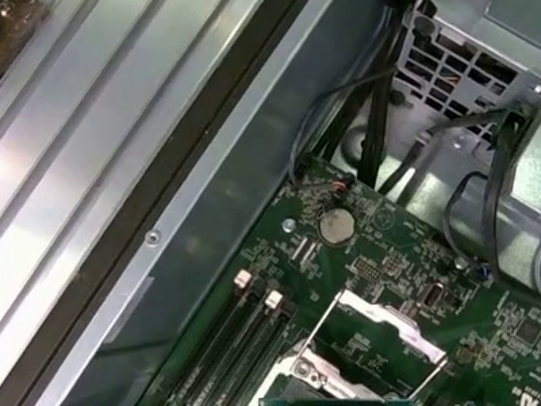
| point (403, 240) depth from viewpoint | 12.0 in. |
| camera-to-point (524, 61) distance | 9.3 in. |
| distance camera to point (323, 242) | 12.1 in. |
